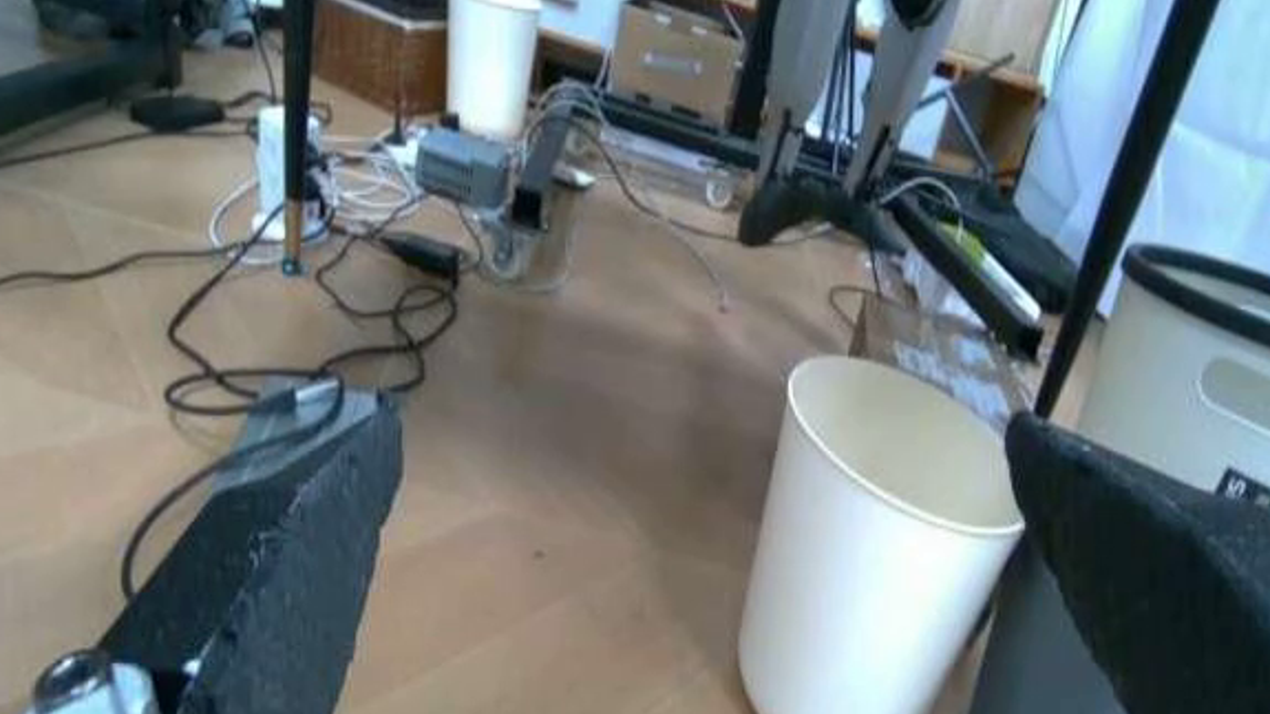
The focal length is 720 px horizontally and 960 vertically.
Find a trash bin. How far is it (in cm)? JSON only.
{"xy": [893, 525], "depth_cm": 55.6}
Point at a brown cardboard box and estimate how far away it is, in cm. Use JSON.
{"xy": [676, 60], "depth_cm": 205.7}
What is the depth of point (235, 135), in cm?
150.8
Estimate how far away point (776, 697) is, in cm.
66.6
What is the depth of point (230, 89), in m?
1.733
